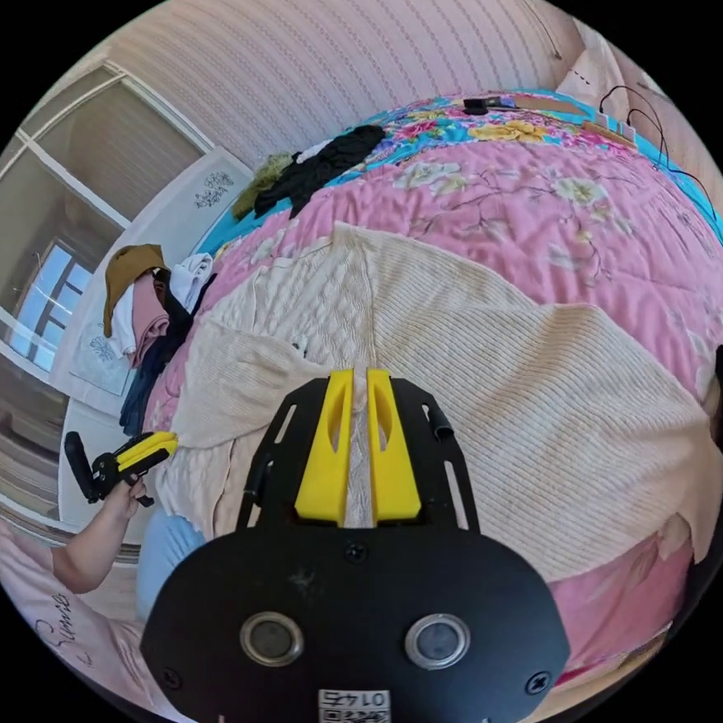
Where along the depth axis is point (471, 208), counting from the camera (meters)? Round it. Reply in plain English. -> Around 0.33 m.
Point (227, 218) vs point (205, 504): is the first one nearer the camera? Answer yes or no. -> no
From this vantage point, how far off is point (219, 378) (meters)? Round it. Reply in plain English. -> Around 0.47 m.
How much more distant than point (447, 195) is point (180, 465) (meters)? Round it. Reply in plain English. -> 0.07 m more distance.
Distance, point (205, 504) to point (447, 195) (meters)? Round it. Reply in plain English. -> It comes to 0.77 m.
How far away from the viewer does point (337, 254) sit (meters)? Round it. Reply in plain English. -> Point (337, 254) sits about 0.45 m away.
